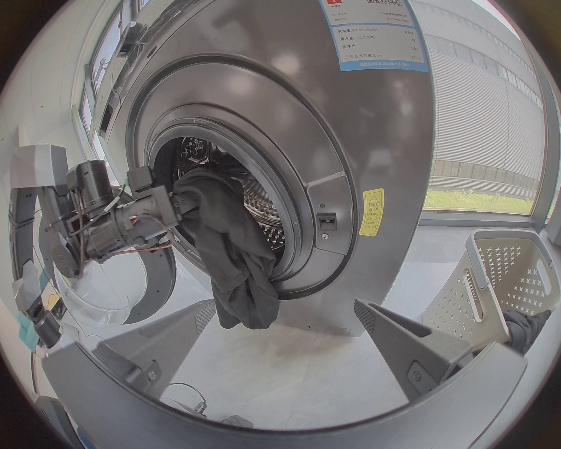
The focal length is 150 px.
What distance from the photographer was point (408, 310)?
387 millimetres

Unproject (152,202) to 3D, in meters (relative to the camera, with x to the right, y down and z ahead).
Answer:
(-0.167, -0.028, 0.161)

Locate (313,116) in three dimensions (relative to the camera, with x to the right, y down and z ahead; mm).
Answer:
(25, -84, 101)

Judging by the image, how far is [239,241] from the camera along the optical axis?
0.218 metres

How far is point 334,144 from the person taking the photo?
4.34 inches

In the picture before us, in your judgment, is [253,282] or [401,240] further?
[253,282]

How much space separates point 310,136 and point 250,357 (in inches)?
23.96

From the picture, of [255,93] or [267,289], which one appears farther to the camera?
[267,289]

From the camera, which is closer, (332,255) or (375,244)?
(375,244)

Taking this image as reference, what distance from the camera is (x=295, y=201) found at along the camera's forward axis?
0.163 metres

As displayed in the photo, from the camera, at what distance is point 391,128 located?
84mm

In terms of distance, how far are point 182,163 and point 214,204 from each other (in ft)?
0.573

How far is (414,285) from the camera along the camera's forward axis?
0.443 m

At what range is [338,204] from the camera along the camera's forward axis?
146 mm

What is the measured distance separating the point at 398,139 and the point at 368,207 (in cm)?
6.4

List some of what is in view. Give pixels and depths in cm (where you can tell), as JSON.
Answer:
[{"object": "black garment", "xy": [234, 251], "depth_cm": 23.6}, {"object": "laundry basket", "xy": [502, 275]}]

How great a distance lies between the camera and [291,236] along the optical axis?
0.193 m

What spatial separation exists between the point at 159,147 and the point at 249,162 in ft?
0.520
